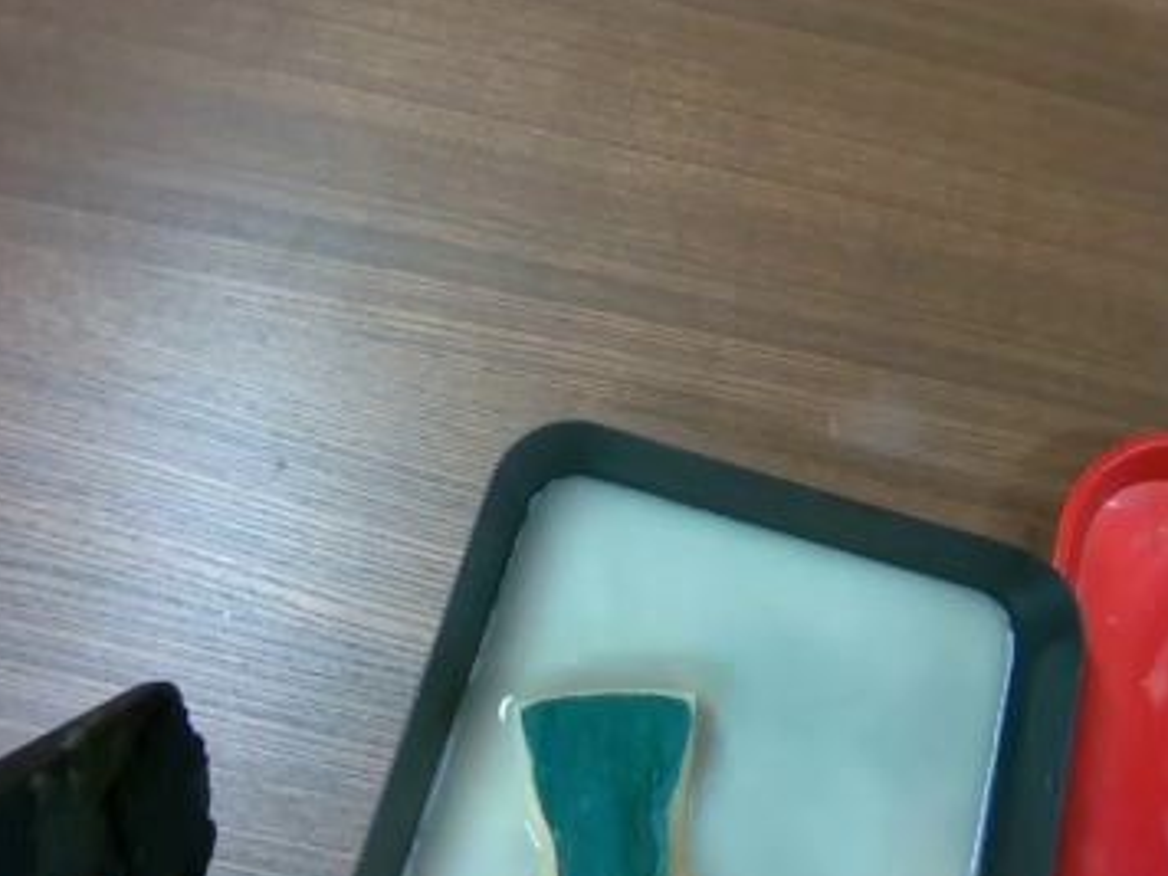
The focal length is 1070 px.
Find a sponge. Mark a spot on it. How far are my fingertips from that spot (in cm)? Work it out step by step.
Where the fingertips would meet: at (725, 740), depth ≈ 9.5 cm
Sponge: at (608, 739), depth ≈ 30.7 cm
Ahead = object depth - fingertip depth = 30.7 - 9.5 = 21.2 cm
Right of the fingertips ≈ -3.6 cm
Down from the fingertips ≈ 7.5 cm
Straight-line distance = √(ahead² + right² + down²) = √(21.2² + (-3.6)² + 7.5²) = 22.8 cm
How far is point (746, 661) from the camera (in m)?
0.345
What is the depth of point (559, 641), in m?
0.340
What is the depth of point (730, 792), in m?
0.331
